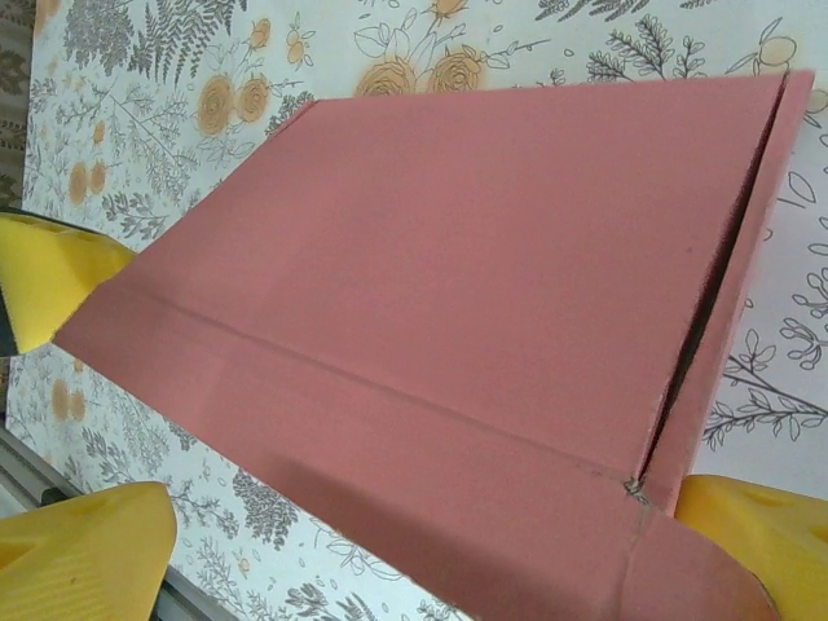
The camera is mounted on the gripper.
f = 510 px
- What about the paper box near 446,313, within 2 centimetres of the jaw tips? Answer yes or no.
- no
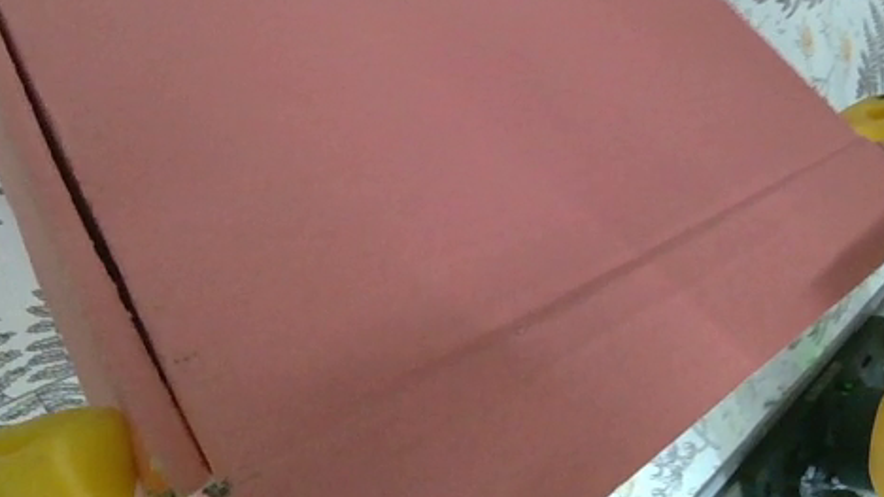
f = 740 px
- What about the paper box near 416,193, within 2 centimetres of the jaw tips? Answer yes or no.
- no
